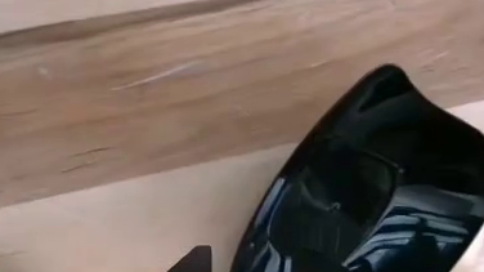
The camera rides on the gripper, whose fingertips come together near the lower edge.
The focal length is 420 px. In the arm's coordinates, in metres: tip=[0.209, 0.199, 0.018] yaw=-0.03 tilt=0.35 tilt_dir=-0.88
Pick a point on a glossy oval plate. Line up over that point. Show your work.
Glossy oval plate: at (372, 203)
Where the gripper would land: (224, 184)
Offset right in the image: about 0.048 m
Offset up in the image: about -0.007 m
Image right, in the arm's axes = (cos(yaw), sin(yaw)) = (cos(-0.03), sin(-0.03)) = (1.000, -0.030)
Image up, in the arm's axes = (-sin(yaw), cos(yaw)) = (0.030, 1.000)
Move = offset right * image right + offset up * image up = 0.048 * (1.000, -0.030) + (-0.007) * (0.030, 1.000) = (0.048, -0.008) m
Goal = tip + move = (0.209, 0.199) + (0.048, -0.008) = (0.257, 0.191) m
Distance to move = sqrt(0.048^2 + (-0.008)^2) = 0.049 m
Already lined up (within 0.02 m)? 0.049 >= 0.02, so no
